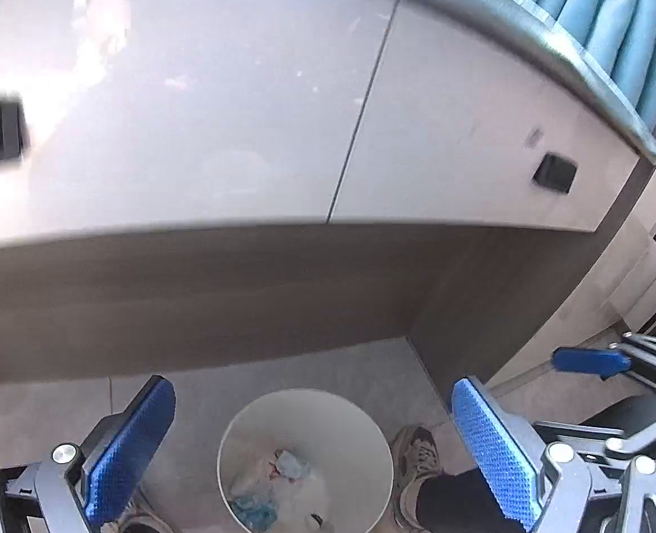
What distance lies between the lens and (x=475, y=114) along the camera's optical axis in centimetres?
20.5

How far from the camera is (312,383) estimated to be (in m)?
0.78

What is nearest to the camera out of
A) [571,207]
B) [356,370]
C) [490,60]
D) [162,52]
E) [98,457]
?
[98,457]

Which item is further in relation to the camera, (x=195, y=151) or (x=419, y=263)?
(x=419, y=263)

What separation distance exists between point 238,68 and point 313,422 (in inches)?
20.62

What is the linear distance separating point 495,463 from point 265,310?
24.02 inches

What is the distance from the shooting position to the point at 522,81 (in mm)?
195

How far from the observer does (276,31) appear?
13.3 cm

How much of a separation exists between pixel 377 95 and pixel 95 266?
0.47 metres

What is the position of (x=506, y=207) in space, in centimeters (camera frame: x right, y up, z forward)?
(16.5, 5.6, 29.0)

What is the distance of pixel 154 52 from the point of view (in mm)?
118

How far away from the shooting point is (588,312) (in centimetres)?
74.5

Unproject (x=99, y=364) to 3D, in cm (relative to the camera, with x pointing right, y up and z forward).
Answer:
(-48.3, -20.2, 60.1)

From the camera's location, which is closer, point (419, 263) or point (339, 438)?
point (339, 438)

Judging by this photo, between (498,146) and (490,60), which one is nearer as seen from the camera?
(490,60)

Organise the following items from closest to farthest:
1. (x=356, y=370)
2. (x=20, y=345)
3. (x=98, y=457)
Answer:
(x=98, y=457) < (x=20, y=345) < (x=356, y=370)

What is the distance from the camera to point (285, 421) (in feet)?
1.73

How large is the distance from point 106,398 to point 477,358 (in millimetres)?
839

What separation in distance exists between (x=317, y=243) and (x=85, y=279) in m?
0.39

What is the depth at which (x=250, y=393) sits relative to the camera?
725 mm

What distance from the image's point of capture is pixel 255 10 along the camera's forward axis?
122 mm

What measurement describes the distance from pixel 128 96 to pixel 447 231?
652 mm

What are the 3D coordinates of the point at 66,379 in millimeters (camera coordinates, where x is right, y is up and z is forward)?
(-591, -247, 591)
